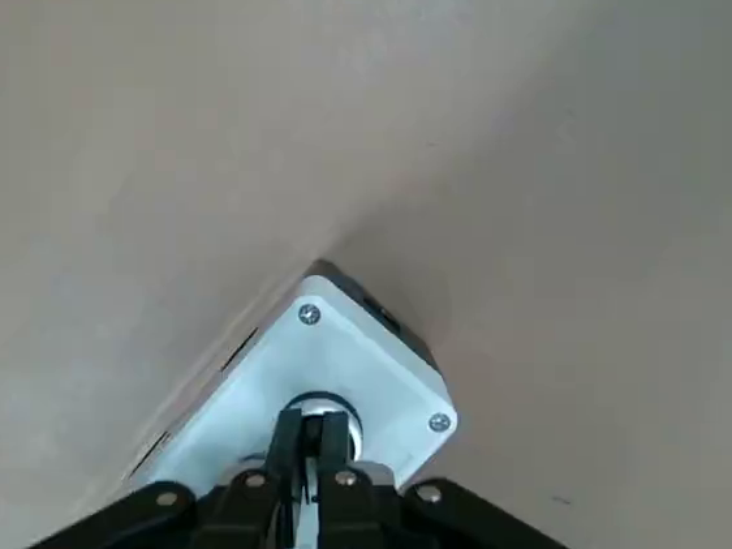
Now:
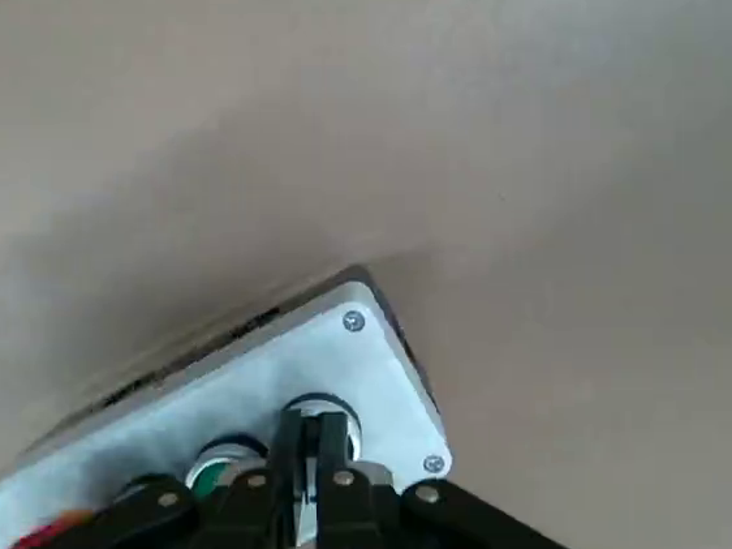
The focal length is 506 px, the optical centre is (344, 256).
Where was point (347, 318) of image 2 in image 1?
[302, 314]
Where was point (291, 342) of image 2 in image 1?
[262, 354]
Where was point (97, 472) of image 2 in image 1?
hidden
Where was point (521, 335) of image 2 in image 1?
[504, 270]
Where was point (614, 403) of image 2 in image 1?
[620, 305]
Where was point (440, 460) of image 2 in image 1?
[446, 418]
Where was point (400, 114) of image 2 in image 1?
[309, 102]
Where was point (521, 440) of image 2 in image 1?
[542, 371]
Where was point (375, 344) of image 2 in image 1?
[339, 329]
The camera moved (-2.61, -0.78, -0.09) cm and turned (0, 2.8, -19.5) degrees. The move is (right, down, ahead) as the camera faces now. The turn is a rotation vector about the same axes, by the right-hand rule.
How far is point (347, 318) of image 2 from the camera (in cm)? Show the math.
Same point in image 1: (302, 314)
Lens distortion: small
Without the rotation = (302, 314) rotated by (0, -2.8, 19.5) degrees = (260, 293)
Shift in x = 260 - 347 = -87 px
Pixels from centre = 260 - 344 = -84 px
Depth = (focal length * move right - pixels from centre * move ahead) / shift = (506 * (-2.61) - (-84) * (-0.09)) / (-87) = (-1320.66 - 7.56) / (-87) = -1328.22 / (-87) = 15.3 cm
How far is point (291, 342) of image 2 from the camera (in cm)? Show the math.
Same point in image 1: (262, 354)
Lens distortion: small
Without the rotation = (262, 354) rotated by (0, -2.8, 19.5) degrees = (208, 318)
Shift in x = 208 - 291 = -83 px
Pixels from centre = 208 - 344 = -136 px
Depth = (focal length * move right - pixels from centre * move ahead) / shift = (506 * (-2.61) - (-136) * (-0.09)) / (-83) = (-1320.66 - 12.24) / (-83) = -1332.9 / (-83) = 16.1 cm
